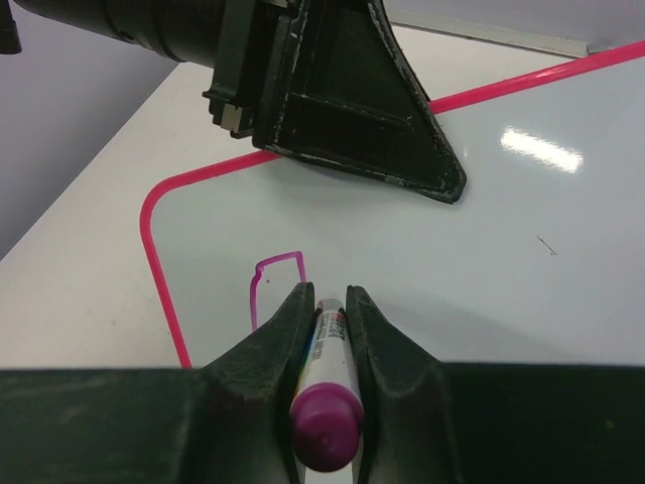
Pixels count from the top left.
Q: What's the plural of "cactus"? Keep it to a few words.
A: Cacti or cactuses
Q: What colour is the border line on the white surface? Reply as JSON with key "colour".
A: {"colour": "red"}
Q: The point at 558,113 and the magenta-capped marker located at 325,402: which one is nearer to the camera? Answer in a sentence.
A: Measured from the camera, the closer of the point at 558,113 and the magenta-capped marker located at 325,402 is the magenta-capped marker located at 325,402.
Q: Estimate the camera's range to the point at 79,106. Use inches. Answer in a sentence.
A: Judging by eye, the point at 79,106 is 24.0 inches from the camera.
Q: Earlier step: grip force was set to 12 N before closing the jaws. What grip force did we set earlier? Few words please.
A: 12 N
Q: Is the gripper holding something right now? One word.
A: Yes
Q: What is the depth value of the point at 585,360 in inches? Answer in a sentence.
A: The point at 585,360 has a depth from the camera of 6.9 inches.
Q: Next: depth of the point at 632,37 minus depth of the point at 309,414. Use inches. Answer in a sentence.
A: Subtracting the depth of the point at 309,414 from that of the point at 632,37 gives 13.1 inches.
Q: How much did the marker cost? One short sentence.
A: I can't tell its price from the photo.
